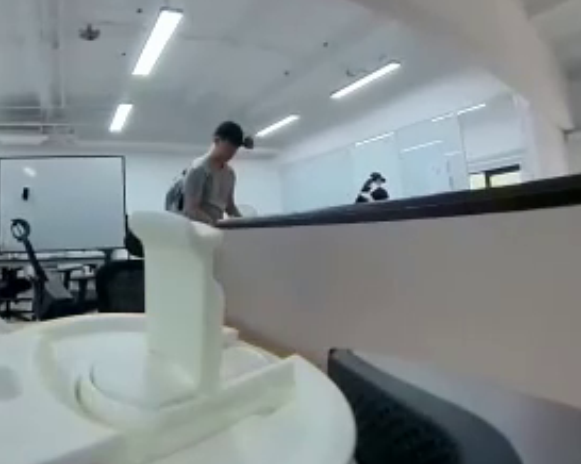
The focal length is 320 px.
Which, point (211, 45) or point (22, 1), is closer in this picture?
point (22, 1)

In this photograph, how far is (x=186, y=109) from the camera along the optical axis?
6.487 meters

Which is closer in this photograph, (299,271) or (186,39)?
(299,271)

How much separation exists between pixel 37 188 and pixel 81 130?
382.9 cm

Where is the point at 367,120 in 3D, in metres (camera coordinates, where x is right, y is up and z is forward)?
(1.429, 1.930, 5.835)

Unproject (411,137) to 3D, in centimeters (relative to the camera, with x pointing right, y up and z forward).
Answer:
(201.1, 146.2, 534.8)

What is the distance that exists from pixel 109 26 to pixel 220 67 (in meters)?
2.152

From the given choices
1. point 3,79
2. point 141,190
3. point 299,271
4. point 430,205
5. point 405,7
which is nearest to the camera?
point 430,205

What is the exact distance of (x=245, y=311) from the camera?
77.2cm

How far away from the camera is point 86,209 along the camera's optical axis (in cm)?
248.8

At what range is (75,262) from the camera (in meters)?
2.557

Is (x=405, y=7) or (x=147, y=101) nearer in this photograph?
(x=405, y=7)

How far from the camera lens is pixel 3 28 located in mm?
2284

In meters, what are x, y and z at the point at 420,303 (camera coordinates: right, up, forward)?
(0.161, -0.086, 0.416)

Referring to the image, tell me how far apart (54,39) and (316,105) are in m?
4.952

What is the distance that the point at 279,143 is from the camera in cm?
697.8

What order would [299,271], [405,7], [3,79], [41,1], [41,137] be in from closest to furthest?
[299,271]
[405,7]
[41,1]
[3,79]
[41,137]

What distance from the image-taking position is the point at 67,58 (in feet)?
11.414

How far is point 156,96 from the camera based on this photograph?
552.2 centimetres

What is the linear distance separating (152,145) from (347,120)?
3955mm

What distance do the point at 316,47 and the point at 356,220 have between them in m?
5.390

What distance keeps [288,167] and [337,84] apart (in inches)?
77.30

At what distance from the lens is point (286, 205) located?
704.1 centimetres
